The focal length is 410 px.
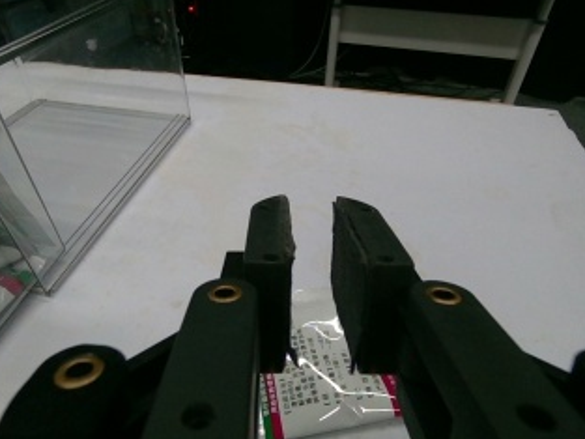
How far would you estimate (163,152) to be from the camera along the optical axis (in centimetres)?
29.5

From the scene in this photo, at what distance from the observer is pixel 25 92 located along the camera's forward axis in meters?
0.167

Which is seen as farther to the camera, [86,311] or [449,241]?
[449,241]

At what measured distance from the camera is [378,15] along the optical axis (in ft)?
5.300

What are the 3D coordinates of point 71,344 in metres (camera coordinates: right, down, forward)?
(-0.102, 0.058, 0.183)

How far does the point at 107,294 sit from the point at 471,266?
0.196 meters

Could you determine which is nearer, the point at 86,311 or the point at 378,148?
the point at 86,311

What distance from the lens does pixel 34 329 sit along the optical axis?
18.8 centimetres

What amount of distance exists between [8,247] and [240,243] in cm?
11.4

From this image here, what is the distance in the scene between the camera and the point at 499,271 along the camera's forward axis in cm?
22.6

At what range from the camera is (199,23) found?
1815mm

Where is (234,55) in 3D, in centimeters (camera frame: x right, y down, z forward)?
(-25.7, -72.7, 178.1)

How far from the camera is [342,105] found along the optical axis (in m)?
0.366

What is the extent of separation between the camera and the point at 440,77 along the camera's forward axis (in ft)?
6.748

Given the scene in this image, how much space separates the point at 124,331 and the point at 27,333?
0.151 feet

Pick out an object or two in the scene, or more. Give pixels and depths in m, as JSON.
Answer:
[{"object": "counter", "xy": [464, 172], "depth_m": 0.294}]

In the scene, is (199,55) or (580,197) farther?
(199,55)

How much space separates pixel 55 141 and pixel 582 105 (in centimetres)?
243.8
